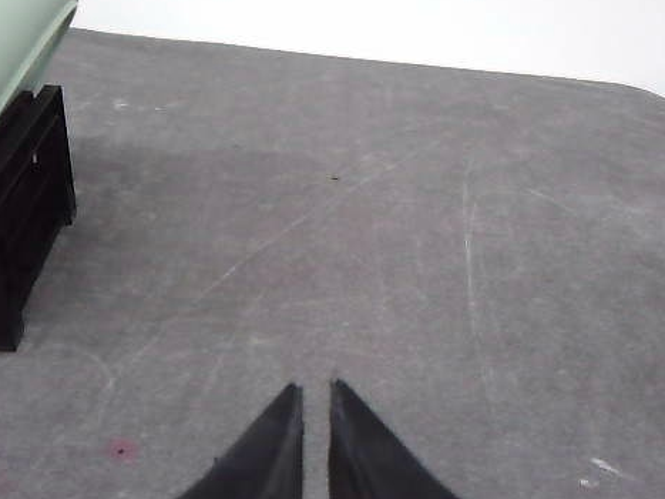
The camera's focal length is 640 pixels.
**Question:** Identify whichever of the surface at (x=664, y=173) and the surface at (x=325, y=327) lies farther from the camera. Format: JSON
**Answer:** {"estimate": "surface at (x=664, y=173)"}

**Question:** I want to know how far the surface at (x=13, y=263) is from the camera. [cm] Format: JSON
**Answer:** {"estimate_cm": 28.0}

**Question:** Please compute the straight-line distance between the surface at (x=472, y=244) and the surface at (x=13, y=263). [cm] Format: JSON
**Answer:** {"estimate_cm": 25.9}

